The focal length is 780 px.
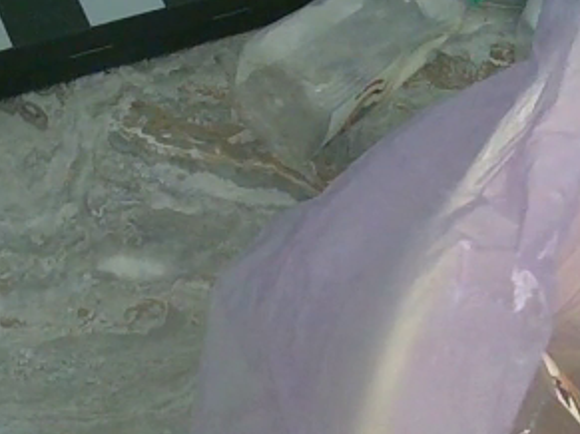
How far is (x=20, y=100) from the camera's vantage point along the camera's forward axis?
424 millimetres

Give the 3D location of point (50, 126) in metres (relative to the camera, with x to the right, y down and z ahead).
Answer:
(-0.126, -0.047, 0.421)

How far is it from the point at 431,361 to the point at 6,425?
329 mm

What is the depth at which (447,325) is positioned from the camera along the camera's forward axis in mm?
70

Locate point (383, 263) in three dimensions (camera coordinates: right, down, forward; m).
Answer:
(0.009, 0.005, 0.077)

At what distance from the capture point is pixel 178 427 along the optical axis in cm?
36.8

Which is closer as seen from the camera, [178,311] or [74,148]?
[178,311]

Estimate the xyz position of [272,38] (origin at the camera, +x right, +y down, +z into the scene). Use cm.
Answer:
(-0.9, -8.7, 39.6)

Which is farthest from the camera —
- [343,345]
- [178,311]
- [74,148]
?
[74,148]

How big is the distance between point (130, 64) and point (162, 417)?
197mm

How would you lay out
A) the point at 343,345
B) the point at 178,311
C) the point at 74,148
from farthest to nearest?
the point at 74,148
the point at 178,311
the point at 343,345

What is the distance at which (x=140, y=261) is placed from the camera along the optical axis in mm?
399

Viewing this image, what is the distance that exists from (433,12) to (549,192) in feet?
1.291

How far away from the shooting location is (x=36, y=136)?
417mm

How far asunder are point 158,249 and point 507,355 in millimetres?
344

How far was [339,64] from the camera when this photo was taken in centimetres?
40.8

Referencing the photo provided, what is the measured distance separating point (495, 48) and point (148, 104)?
0.221m

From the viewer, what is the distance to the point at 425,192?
0.082 meters

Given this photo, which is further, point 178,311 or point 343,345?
point 178,311

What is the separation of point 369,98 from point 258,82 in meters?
0.060

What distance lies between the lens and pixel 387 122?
0.461 m

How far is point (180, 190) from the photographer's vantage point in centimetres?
42.0
